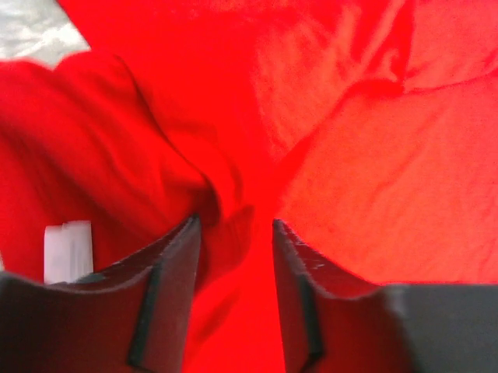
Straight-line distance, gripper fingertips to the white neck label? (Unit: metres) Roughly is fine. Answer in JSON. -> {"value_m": 0.07}
